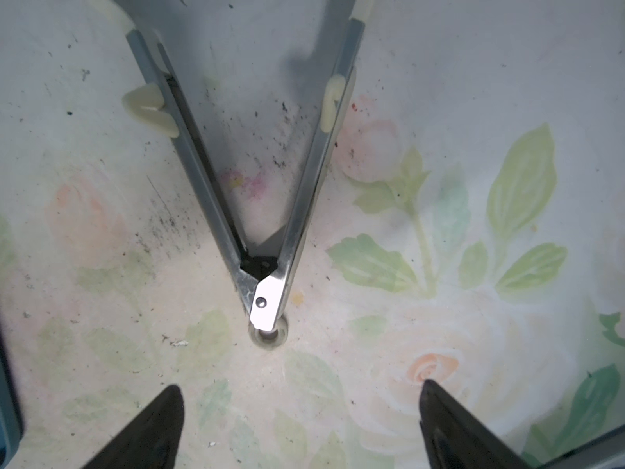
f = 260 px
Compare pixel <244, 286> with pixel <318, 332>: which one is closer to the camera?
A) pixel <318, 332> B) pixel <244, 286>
B
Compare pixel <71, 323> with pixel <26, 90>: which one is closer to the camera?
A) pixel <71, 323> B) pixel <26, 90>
B
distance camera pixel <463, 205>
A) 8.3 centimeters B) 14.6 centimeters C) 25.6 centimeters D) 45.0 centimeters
B
